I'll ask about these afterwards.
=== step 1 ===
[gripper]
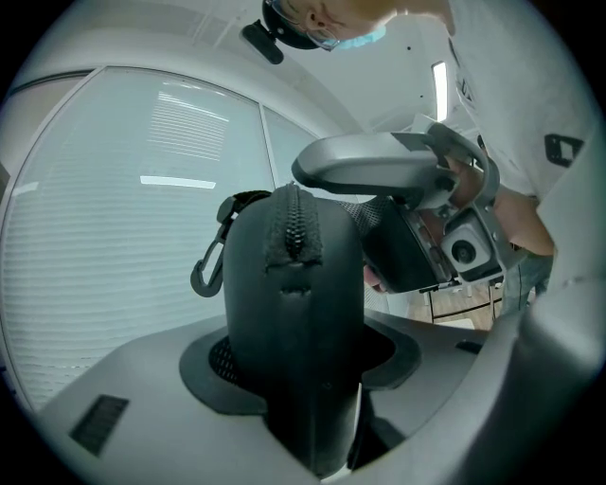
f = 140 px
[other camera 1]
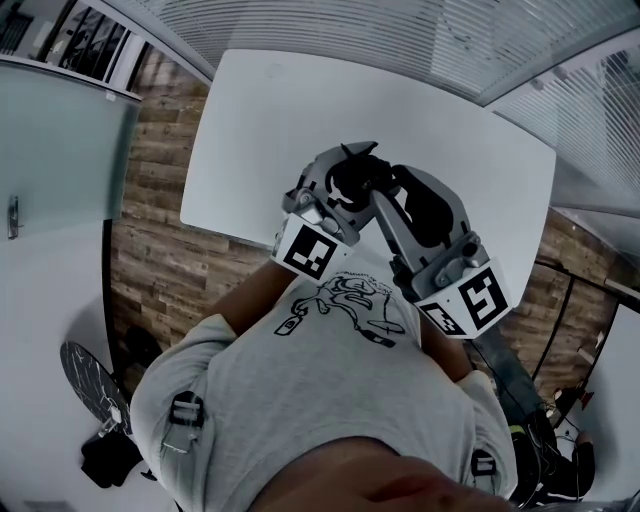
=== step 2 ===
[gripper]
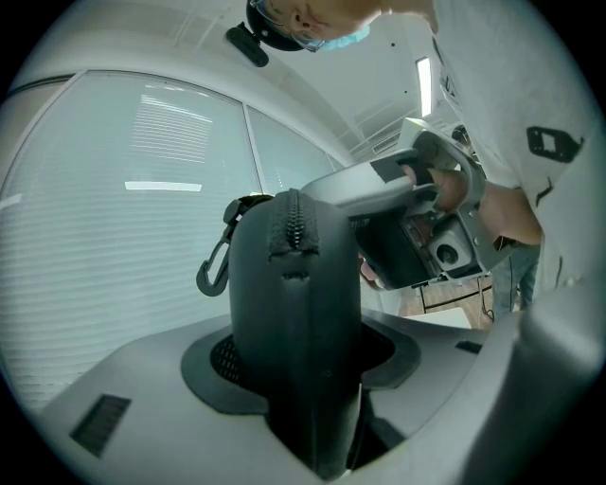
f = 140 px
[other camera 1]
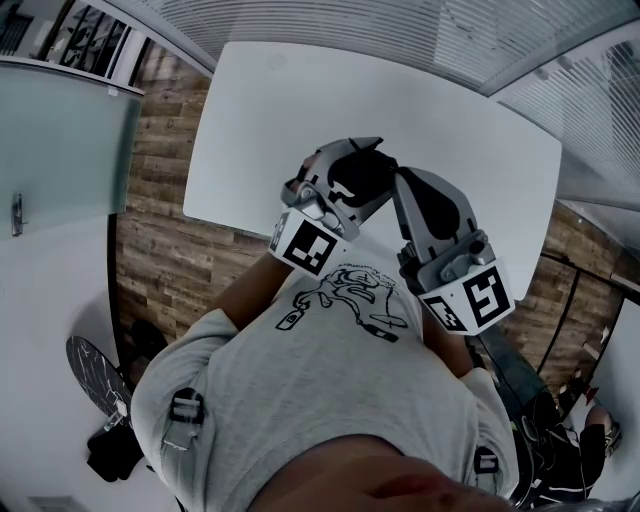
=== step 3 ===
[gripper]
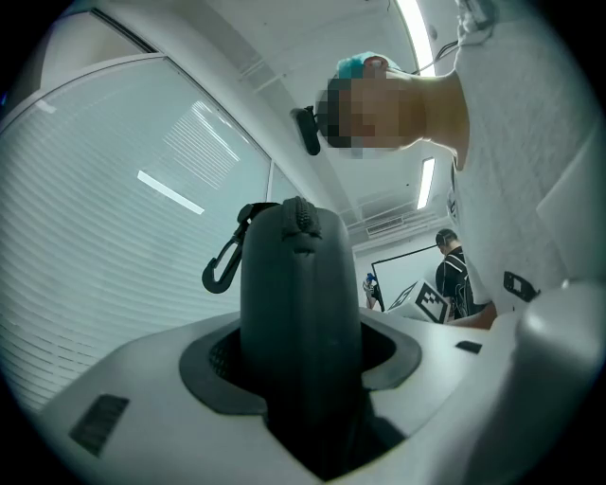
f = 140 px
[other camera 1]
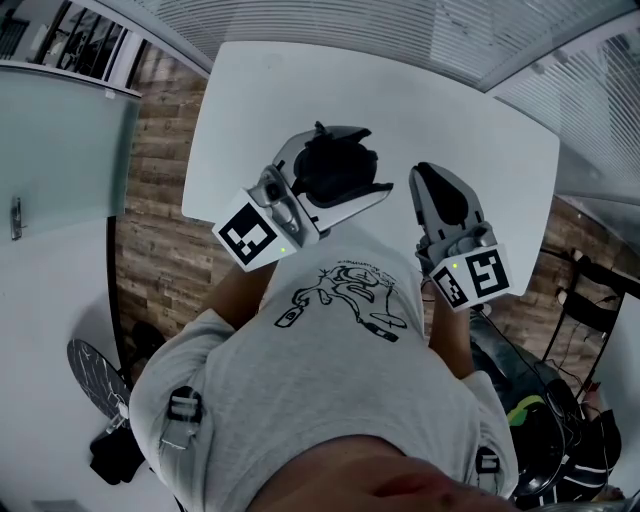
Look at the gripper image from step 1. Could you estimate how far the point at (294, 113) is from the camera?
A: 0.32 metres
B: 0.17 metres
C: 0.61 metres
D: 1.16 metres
D
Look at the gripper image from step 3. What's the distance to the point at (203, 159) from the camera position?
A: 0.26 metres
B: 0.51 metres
B
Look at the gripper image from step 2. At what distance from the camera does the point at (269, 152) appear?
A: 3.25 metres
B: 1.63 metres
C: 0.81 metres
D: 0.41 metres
C
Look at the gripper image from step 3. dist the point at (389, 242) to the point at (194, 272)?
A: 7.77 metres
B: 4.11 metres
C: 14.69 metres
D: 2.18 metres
B
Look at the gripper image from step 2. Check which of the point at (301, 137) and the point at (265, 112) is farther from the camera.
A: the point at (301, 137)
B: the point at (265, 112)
A
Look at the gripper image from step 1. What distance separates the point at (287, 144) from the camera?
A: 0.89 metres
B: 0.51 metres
A
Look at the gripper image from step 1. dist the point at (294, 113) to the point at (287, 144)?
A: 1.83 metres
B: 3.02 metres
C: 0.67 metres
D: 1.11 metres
C
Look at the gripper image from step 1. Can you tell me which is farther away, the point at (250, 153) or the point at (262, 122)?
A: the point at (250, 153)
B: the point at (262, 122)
B
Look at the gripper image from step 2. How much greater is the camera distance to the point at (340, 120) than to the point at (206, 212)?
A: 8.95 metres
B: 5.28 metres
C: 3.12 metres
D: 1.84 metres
D
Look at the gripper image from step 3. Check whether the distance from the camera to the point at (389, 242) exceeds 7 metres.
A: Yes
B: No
B
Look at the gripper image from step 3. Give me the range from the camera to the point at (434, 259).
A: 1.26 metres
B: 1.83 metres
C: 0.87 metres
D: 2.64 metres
A
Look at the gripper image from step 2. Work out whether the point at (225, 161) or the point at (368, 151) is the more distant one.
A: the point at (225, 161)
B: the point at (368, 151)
B
